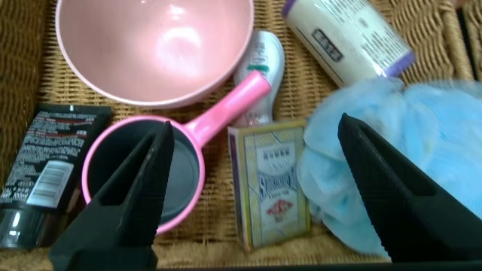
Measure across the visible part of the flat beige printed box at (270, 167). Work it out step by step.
Physical size ≈ 9.3 cm
Edges: (266, 124), (277, 242)
Size in the image = √((277 - 266)² + (242 - 124)²) = 119 px
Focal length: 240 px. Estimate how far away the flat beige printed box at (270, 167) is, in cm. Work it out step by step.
Distance from the camera = focal length · physical size / size in the image = 240 · 9.3 / 119 = 18.8 cm
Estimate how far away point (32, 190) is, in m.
0.19
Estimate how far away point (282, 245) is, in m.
0.19
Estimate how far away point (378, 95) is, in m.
0.15
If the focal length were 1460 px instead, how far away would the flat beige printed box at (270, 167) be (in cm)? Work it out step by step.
Distance from the camera = focal length · physical size / size in the image = 1460 · 9.3 / 119 = 114.1 cm
